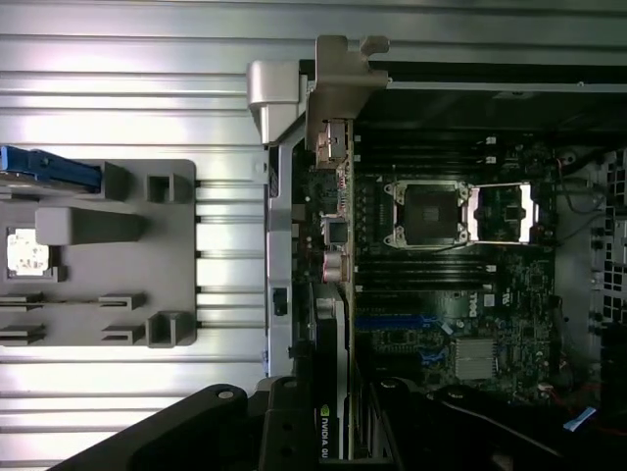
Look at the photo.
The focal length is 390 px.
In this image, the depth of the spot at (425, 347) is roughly 0.425 metres.
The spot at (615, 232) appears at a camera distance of 0.357 metres.
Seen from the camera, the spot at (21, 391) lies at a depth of 0.433 metres.
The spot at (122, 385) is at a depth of 0.435 metres.
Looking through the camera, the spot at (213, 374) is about 0.436 metres away.
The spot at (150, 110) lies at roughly 0.426 metres from the camera.
